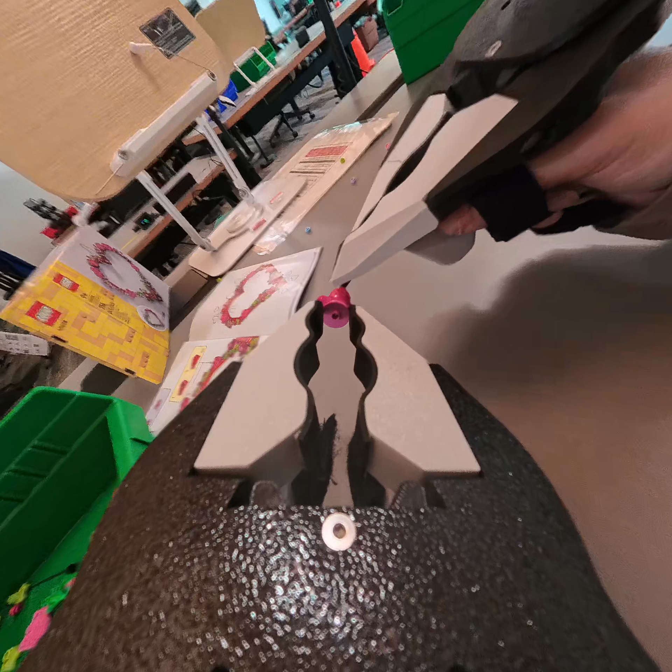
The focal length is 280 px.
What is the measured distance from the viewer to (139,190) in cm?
206.8

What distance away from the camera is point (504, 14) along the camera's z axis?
0.368 feet

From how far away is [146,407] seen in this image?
327mm

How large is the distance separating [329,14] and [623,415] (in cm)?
81.4

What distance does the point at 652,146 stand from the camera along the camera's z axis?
105mm

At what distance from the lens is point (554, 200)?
138mm

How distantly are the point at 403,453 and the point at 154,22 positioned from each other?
0.596 meters

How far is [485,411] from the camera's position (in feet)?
0.256

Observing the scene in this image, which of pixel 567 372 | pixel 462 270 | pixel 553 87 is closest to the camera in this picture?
pixel 553 87

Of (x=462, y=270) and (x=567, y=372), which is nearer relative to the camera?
(x=567, y=372)

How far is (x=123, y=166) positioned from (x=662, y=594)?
509mm

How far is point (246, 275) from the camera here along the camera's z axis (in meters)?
0.384

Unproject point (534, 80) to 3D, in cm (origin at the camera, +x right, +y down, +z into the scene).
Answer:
(6.7, -8.6, 9.5)

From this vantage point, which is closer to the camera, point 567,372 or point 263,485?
point 263,485

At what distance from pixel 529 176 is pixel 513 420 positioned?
116mm

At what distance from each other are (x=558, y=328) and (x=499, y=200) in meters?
0.094

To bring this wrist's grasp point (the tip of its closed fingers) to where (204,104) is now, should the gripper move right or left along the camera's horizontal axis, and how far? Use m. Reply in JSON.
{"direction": "left", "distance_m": 0.190}

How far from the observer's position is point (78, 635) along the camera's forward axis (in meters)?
0.042

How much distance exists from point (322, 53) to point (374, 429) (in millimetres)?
2304

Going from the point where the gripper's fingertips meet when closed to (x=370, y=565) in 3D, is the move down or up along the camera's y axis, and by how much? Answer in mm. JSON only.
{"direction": "down", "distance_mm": 52}

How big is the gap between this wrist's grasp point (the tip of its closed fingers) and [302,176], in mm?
433

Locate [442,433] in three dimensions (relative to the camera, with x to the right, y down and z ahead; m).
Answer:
(0.027, 0.025, 0.072)

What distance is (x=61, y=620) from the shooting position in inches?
1.70

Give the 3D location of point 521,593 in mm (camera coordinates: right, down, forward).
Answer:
(28, 39, 43)

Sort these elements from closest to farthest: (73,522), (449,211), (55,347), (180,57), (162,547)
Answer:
(162,547) → (449,211) → (73,522) → (180,57) → (55,347)

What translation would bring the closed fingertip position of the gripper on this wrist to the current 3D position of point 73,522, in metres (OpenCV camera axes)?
(-0.248, 0.191, 0.114)

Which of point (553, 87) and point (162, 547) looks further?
point (553, 87)
